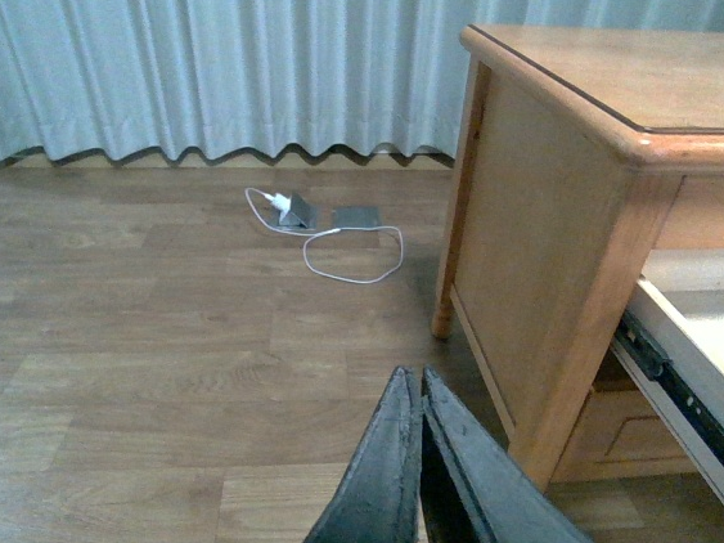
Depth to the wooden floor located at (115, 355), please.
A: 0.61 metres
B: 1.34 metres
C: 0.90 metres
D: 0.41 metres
C
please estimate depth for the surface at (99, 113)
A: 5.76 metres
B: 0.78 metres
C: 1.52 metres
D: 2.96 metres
C
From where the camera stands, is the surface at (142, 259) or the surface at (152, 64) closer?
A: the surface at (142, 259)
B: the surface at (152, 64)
A
